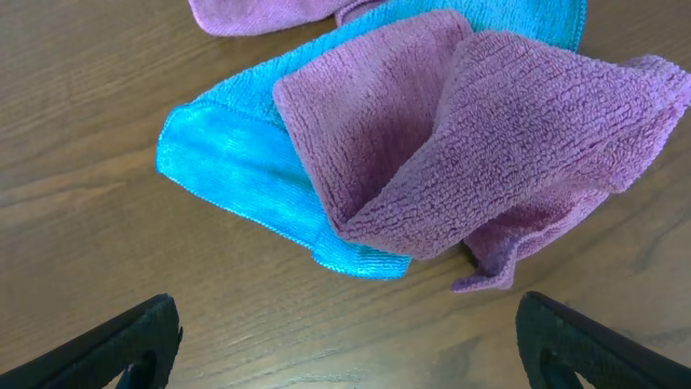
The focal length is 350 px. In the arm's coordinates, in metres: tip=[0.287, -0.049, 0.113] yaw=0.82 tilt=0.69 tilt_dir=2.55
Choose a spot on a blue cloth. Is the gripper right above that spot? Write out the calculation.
Blue cloth: at (227, 156)
Where the gripper would land: (369, 300)
Gap right in the image ~ -0.096 m
Gap up in the image ~ 0.095 m
Image right, in the arm's axes = (cos(yaw), sin(yaw)) = (cos(0.82), sin(0.82)) = (0.682, 0.731)
Image up, in the arm's axes = (-sin(yaw), cos(yaw)) = (-0.731, 0.682)
Move = gap right * image right + gap up * image up = -0.096 * (0.682, 0.731) + 0.095 * (-0.731, 0.682) = (-0.135, -0.005) m
Target = tip + move = (0.287, -0.049) + (-0.135, -0.005) = (0.152, -0.054) m
Length of the move = sqrt((-0.135)**2 + (-0.005)**2) = 0.135 m
Lined up (within 0.02 m)? 0.135 >= 0.02, so no
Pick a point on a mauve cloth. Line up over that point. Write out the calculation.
Mauve cloth: at (471, 146)
Where the gripper would land: (369, 300)
Gap right in the image ~ 0.048 m
Gap up in the image ~ 0.066 m
Image right, in the arm's axes = (cos(yaw), sin(yaw)) = (cos(0.82), sin(0.82)) = (0.682, 0.731)
Image up, in the arm's axes = (-sin(yaw), cos(yaw)) = (-0.731, 0.682)
Move = gap right * image right + gap up * image up = 0.048 * (0.682, 0.731) + 0.066 * (-0.731, 0.682) = (-0.016, 0.080) m
Target = tip + move = (0.287, -0.049) + (-0.016, 0.080) = (0.271, 0.031) m
Length of the move = sqrt((-0.016)**2 + 0.080**2) = 0.082 m
Lined up before moving (within 0.02 m)? 0.082 >= 0.02, so no
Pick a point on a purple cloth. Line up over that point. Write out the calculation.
Purple cloth: at (229, 17)
Where the gripper would land: (369, 300)
Gap right in the image ~ -0.096 m
Gap up in the image ~ 0.195 m
Image right, in the arm's axes = (cos(yaw), sin(yaw)) = (cos(0.82), sin(0.82)) = (0.682, 0.731)
Image up, in the arm's axes = (-sin(yaw), cos(yaw)) = (-0.731, 0.682)
Move = gap right * image right + gap up * image up = -0.096 * (0.682, 0.731) + 0.195 * (-0.731, 0.682) = (-0.208, 0.063) m
Target = tip + move = (0.287, -0.049) + (-0.208, 0.063) = (0.079, 0.014) m
Length of the move = sqrt((-0.208)**2 + 0.063**2) = 0.217 m
Lined up before moving (within 0.02 m)? 0.217 >= 0.02, so no
